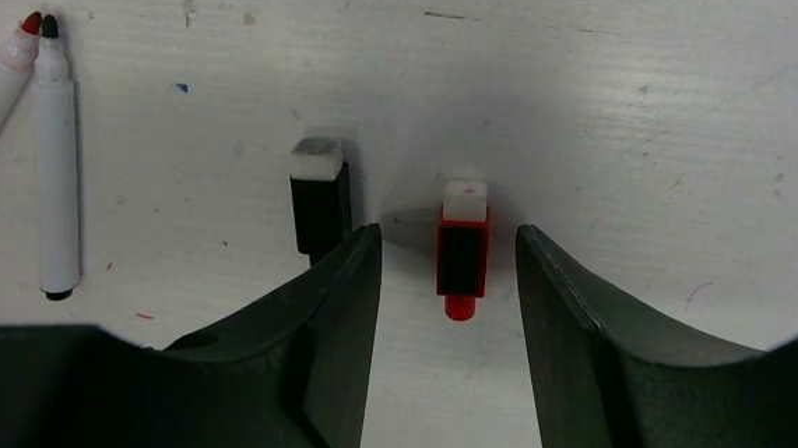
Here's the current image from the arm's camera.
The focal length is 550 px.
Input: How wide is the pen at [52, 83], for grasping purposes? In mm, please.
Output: 10 mm.
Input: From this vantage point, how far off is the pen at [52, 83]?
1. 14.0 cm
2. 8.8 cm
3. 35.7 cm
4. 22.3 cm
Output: 1.
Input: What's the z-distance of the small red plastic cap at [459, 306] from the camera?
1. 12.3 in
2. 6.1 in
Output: 2.
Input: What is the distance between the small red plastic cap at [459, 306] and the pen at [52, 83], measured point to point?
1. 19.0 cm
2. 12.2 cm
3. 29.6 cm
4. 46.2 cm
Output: 2.
